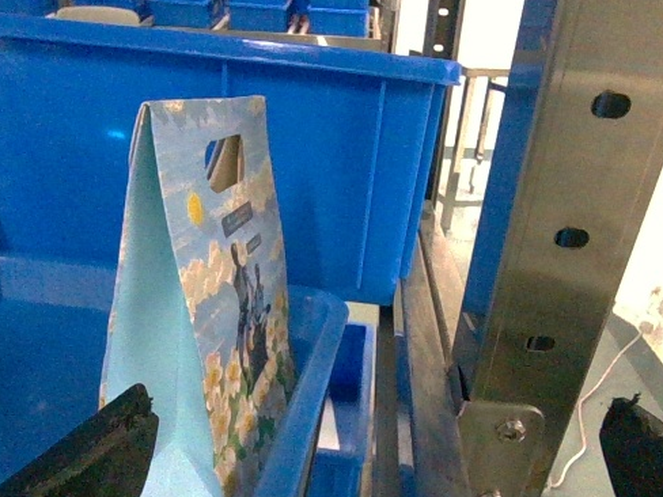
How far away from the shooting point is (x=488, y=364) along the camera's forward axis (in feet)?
0.771

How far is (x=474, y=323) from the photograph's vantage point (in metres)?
0.246

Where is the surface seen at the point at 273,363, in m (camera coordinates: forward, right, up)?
(0.274, -0.029, -0.059)

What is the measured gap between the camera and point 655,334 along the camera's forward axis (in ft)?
5.044

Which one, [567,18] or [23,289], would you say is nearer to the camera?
[567,18]

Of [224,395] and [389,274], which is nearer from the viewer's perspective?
[224,395]

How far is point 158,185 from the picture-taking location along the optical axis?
6.73 inches

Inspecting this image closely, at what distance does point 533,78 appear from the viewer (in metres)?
0.189

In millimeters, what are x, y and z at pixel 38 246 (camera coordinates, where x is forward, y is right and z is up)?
(401, -216, 1)

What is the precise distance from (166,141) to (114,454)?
0.354ft

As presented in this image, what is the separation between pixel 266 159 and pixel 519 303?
13.7 cm

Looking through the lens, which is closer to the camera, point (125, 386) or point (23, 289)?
point (125, 386)

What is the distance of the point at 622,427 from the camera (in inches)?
3.64

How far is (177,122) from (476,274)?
0.147m

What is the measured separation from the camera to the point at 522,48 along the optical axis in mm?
203

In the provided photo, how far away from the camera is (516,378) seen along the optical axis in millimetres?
237

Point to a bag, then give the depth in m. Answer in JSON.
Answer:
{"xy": [204, 338], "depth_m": 0.184}

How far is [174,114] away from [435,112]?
0.780 feet

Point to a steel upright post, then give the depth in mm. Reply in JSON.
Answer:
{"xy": [564, 258], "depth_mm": 207}
